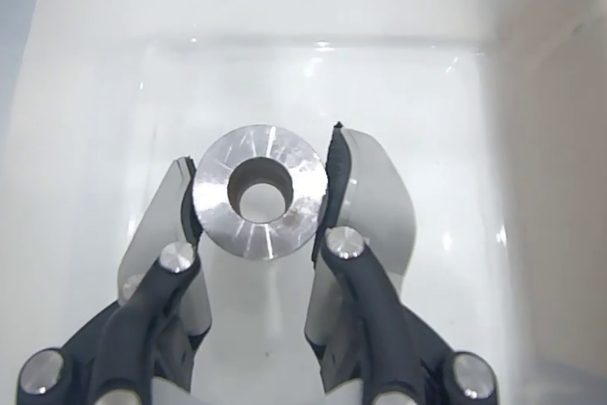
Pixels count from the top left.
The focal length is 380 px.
What's the minimum gripper opening that fits around the silver metal bushing at pixel (250, 156)? -> roughly 37 mm
